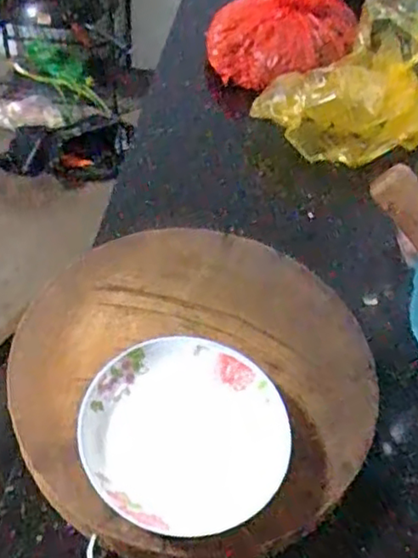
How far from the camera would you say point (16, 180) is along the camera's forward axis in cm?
194.1

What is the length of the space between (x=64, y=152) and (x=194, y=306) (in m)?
1.395

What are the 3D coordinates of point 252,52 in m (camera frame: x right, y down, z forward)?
(0.068, -0.350, 0.994)

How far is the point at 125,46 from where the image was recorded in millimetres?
2049

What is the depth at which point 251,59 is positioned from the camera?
0.993m

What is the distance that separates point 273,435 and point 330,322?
15.5cm

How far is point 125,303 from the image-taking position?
2.285 ft

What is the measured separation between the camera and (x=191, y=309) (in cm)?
69.5

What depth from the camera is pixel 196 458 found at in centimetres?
56.8

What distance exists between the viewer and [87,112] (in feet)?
6.397

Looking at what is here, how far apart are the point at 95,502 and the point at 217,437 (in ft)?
0.387

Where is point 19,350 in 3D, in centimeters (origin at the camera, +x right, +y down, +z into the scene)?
(-20.1, 7.6, 69.1)

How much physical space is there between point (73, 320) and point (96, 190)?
1310mm

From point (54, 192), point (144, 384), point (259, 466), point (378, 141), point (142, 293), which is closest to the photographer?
point (259, 466)

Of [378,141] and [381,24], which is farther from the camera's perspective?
[381,24]

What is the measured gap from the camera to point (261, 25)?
0.999m

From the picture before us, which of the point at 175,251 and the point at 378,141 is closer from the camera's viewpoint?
the point at 175,251

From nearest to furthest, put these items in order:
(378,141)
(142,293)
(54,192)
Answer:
(142,293) < (378,141) < (54,192)

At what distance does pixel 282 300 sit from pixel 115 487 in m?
0.264

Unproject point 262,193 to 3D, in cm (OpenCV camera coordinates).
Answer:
(7.9, -12.6, 96.9)

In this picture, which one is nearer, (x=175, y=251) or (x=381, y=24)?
(x=175, y=251)

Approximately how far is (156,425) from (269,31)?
67.4 cm

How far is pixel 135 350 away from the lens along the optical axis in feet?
2.032
